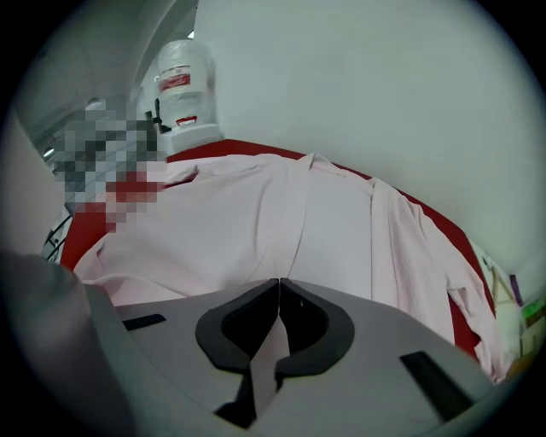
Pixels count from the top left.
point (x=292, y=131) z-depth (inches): 17
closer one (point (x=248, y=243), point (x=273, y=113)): point (x=248, y=243)
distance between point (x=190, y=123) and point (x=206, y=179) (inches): 22
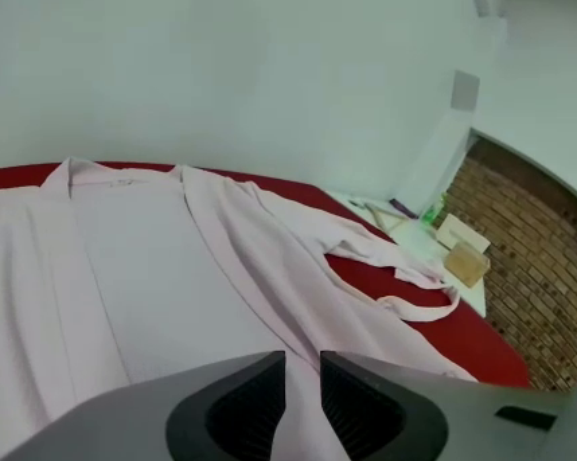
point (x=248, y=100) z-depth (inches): 17
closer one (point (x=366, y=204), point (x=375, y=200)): point (x=366, y=204)
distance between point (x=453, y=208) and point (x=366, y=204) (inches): 34
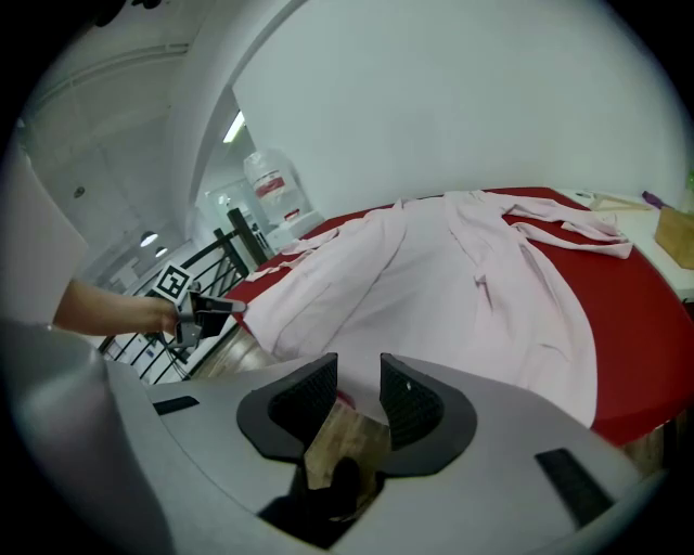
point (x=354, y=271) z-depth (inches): 13
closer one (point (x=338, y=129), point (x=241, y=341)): point (x=338, y=129)
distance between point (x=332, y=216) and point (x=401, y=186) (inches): 19
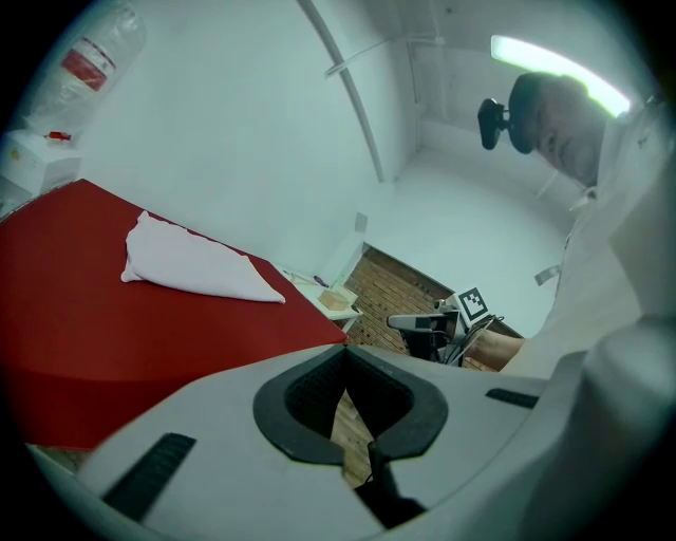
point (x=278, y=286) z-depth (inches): 32
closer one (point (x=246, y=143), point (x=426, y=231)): point (x=246, y=143)
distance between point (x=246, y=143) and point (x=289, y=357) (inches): 39
